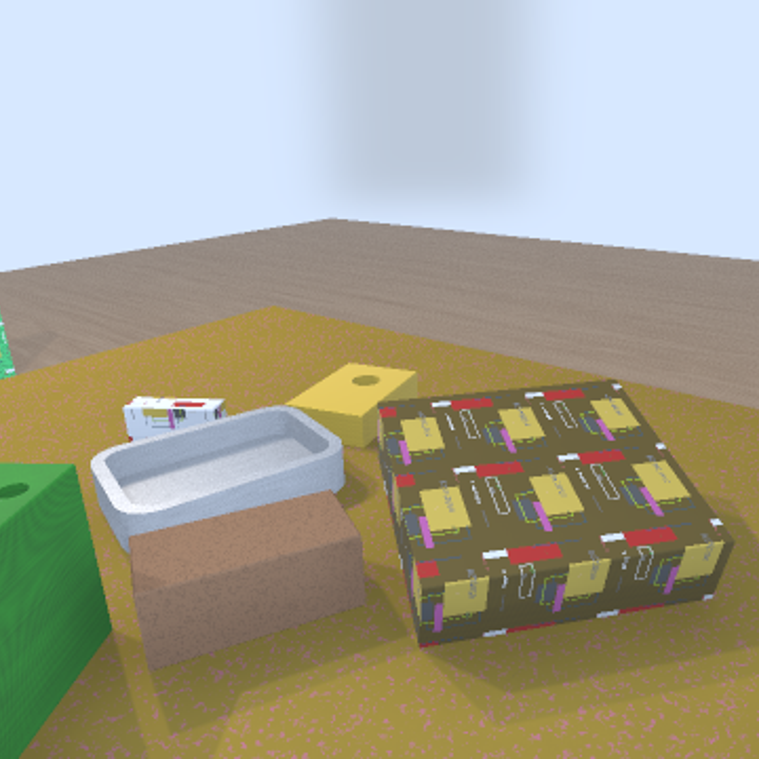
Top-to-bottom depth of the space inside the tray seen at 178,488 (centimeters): 1.7
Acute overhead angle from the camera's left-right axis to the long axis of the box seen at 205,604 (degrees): 20
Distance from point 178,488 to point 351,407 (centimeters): 11.9
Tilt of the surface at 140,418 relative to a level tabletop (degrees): 88
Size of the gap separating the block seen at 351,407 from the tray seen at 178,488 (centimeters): 0.7
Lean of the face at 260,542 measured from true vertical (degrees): 90
